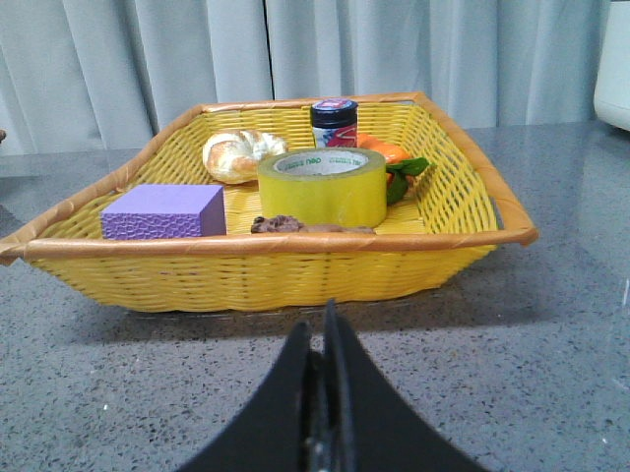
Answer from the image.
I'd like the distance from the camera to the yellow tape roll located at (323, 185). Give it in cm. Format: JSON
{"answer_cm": 36.7}
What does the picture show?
It shows a yellow basket of assorted small items on a speckled grey surface, with a dark gripper part in front.
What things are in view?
A yellow basket, a purple block, a yellow tape roll, a small dark jar, a whitish lumpy item, an orange item with green parts, a brown lumpy item, part of a white object and a dark gripper part.
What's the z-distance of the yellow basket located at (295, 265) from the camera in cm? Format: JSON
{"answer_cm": 26.3}
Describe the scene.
A yellow basket with a tan rim sits on a speckled grey surface, holding a purple block, a roll of yellow tape, a small dark jar and a few other items. Pale curtain-like panels hang behind it. A dark, pointed gripper part reaches in from the bottom of the view.
